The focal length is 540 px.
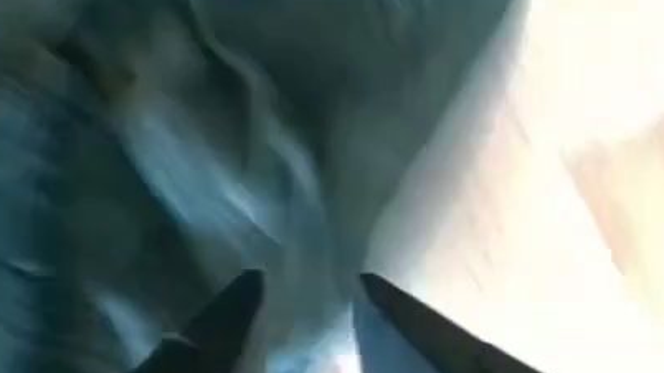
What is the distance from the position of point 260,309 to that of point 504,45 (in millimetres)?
119

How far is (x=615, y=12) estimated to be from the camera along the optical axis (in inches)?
6.53

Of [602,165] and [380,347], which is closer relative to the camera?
[380,347]

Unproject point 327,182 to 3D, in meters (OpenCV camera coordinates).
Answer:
(-0.002, -0.001, 0.160)

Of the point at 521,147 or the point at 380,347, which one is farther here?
the point at 521,147

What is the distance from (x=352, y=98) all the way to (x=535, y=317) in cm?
8.6

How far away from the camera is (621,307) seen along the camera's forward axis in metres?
0.164

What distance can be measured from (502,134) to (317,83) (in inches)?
2.30

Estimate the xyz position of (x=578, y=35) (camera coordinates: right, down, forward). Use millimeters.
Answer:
(72, -44, 167)

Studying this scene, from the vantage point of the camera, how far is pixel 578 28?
0.548 feet

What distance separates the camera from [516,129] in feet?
0.555

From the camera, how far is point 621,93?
16.5 centimetres

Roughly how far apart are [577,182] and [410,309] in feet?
0.329

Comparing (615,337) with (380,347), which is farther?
(615,337)

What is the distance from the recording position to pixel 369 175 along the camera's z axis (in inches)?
6.38

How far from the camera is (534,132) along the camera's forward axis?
168mm

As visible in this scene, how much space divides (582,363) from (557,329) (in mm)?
12

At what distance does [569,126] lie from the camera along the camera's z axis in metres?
0.167

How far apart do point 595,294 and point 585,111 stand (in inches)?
2.12

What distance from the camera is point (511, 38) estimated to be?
0.167 m

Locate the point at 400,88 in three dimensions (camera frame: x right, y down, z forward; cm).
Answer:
(2.0, -2.9, 16.3)
